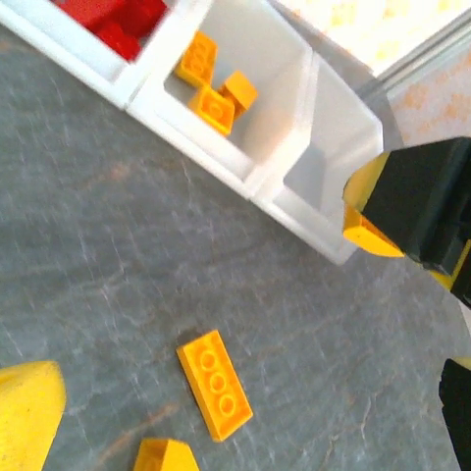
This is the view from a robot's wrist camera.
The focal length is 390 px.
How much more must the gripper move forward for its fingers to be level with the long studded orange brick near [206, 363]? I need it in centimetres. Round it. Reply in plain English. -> Something like 13cm.
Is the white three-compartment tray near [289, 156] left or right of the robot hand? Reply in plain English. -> The white three-compartment tray near [289, 156]? right.
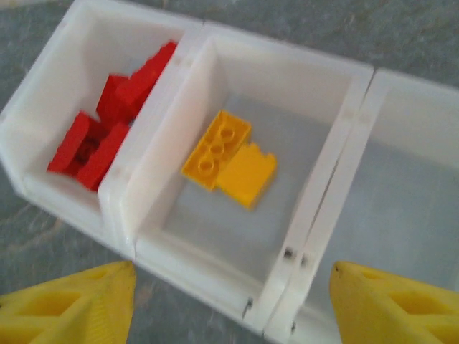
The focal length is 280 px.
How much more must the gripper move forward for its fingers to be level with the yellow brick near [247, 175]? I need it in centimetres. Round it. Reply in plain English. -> Something like 12cm.
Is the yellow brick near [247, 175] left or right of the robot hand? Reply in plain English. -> The yellow brick near [247, 175]? right.
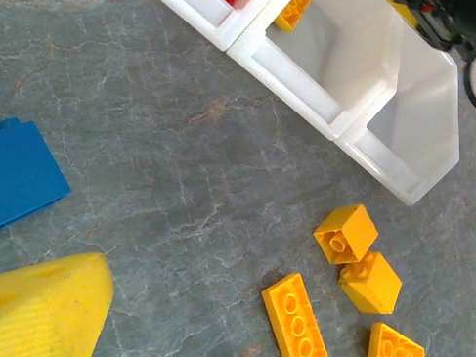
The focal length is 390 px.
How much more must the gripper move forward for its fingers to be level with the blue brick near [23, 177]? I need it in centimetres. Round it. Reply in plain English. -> Something like 7cm.
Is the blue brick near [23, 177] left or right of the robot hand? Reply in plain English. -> The blue brick near [23, 177]? left.
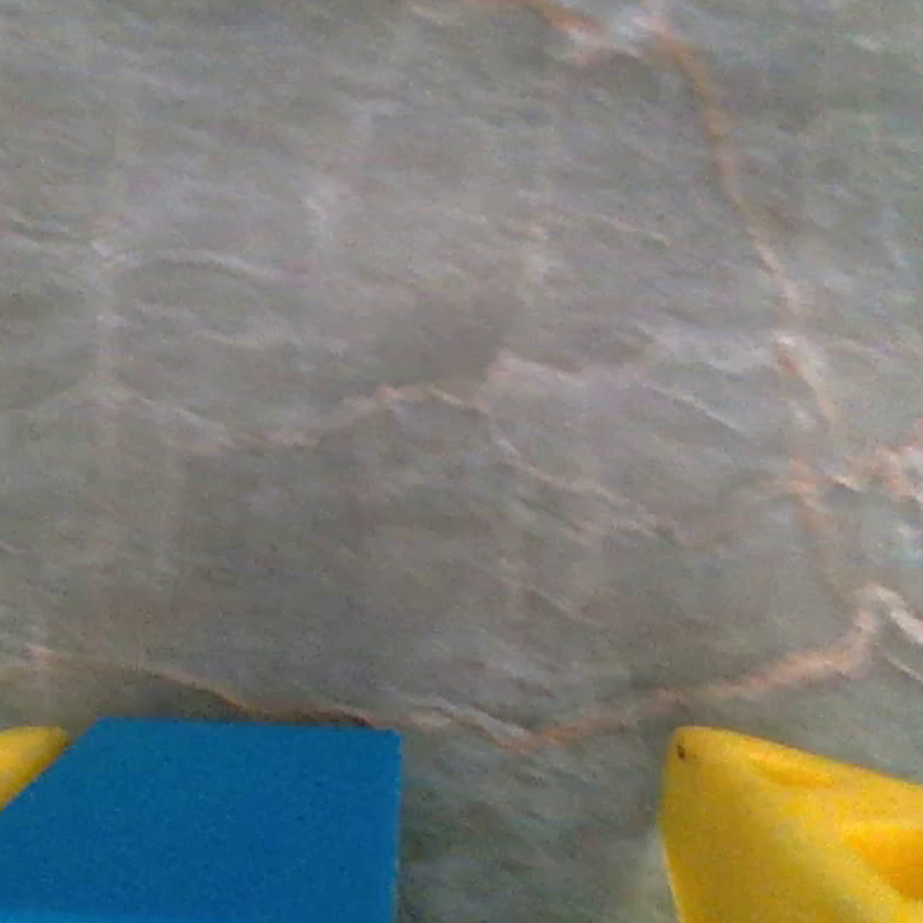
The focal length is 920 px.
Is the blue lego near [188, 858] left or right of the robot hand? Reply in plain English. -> The blue lego near [188, 858]? left.
